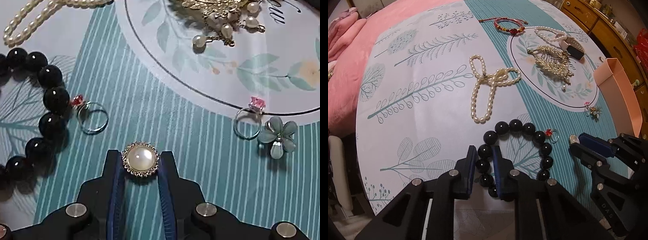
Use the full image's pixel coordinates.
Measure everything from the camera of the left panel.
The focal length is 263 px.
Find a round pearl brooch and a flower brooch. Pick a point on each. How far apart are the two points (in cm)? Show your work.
Round pearl brooch: at (141, 160), depth ≈ 12.8 cm
Flower brooch: at (279, 136), depth ≈ 11.7 cm
Offset across the image ≈ 7.0 cm
Depth offset = 12.8 - 11.7 = 1.1 cm
Straight-line distance = sqrt(offset across the image^2 + depth offset^2) = sqrt(7.0^2 + 1.1^2) = 7.1 cm
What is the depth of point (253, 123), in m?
0.134
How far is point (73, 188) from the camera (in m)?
0.130
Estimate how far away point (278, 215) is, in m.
0.112
